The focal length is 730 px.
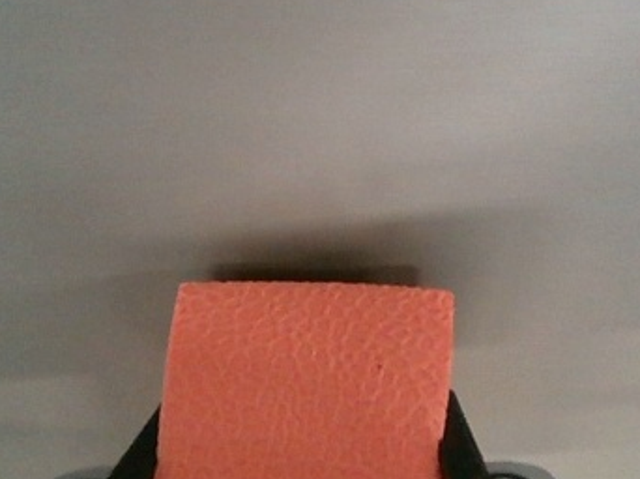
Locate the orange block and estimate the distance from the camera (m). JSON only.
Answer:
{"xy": [296, 427], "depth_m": 0.128}

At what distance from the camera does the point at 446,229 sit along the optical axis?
0.161 meters

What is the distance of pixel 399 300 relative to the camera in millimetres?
138

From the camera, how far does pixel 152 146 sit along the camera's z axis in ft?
0.482

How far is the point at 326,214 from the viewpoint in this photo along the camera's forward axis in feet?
0.518

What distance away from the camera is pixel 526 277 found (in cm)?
17.0

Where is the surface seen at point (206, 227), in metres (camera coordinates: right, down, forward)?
(-0.024, -0.003, 0.160)

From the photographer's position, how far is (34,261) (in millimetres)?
165

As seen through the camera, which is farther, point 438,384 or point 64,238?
point 64,238

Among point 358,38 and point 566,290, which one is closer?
point 358,38

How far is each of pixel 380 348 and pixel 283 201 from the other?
40 millimetres

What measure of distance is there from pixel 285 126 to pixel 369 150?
0.059 ft

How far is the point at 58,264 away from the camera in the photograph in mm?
166

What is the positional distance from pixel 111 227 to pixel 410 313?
0.223 feet

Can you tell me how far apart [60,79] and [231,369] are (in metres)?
0.063

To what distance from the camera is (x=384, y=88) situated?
13.9 cm

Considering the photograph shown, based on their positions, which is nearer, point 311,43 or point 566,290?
point 311,43

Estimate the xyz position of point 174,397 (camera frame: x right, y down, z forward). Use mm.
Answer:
(-25, 27, 132)
